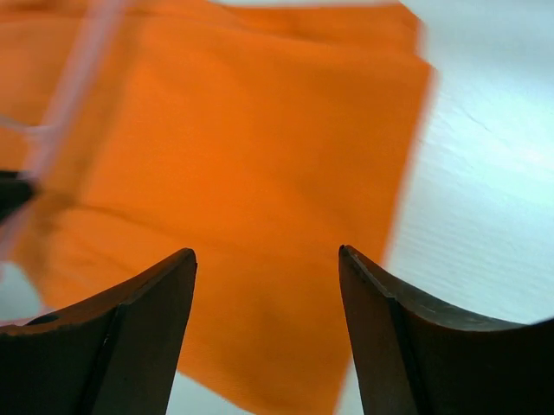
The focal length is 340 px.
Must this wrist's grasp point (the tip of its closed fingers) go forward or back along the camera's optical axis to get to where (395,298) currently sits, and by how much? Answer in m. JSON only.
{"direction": "back", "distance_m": 0.062}

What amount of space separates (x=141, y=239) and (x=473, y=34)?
0.924 feet

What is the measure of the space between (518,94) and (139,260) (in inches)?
11.57

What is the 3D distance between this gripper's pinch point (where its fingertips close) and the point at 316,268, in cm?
9.9

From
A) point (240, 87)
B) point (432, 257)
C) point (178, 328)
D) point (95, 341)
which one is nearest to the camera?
point (95, 341)

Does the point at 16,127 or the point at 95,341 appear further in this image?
the point at 16,127

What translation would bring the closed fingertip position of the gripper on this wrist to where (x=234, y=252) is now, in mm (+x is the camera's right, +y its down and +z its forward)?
(-29, 13, 111)

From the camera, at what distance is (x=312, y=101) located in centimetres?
24.0

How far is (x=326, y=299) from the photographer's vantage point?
0.781 feet

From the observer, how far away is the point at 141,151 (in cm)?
28.3

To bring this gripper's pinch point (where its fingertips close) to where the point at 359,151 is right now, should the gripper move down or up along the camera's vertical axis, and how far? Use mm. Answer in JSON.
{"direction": "up", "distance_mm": 58}

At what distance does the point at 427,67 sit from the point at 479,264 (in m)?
0.13

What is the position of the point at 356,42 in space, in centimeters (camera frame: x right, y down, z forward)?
(5.3, -11.5, 23.3)

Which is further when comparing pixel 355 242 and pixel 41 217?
pixel 41 217

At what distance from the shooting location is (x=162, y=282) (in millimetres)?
106

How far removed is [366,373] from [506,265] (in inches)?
5.80

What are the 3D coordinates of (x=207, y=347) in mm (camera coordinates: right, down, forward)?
(-55, 107, 264)

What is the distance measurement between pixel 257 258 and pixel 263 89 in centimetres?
12.4

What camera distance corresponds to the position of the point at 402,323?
73 millimetres

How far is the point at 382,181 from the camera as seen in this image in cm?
22.5

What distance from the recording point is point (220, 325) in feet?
0.86

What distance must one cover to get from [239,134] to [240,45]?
0.07 meters

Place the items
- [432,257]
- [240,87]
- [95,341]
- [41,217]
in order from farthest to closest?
1. [41,217]
2. [240,87]
3. [432,257]
4. [95,341]

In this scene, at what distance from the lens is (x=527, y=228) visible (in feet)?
0.65

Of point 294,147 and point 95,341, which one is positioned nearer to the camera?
point 95,341

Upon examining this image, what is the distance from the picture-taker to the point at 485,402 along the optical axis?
0.164 ft

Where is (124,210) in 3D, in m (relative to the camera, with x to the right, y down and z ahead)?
(-0.132, 0.000, 0.290)
